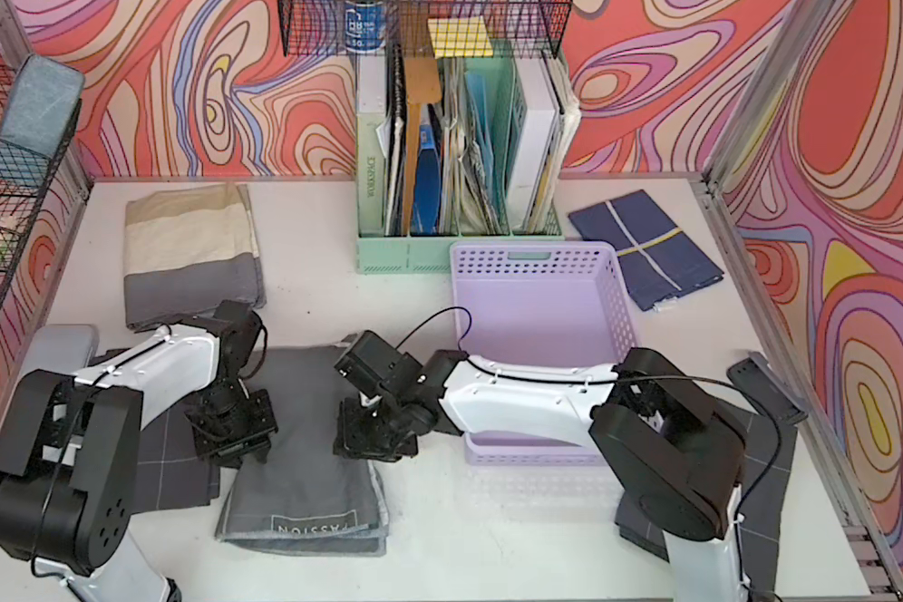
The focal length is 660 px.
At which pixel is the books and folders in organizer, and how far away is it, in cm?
(485, 148), 93.8 cm
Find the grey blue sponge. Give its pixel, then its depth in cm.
(46, 94), 82.5 cm
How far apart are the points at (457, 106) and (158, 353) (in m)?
0.559
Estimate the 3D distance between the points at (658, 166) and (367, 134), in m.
0.647
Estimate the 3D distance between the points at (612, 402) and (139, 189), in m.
0.968
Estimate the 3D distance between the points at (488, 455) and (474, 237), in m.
0.371
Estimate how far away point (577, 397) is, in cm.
54.8
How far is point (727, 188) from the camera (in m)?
1.250
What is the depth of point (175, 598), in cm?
67.6
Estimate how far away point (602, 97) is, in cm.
114.5
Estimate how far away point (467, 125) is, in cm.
98.8
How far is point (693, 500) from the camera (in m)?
0.487
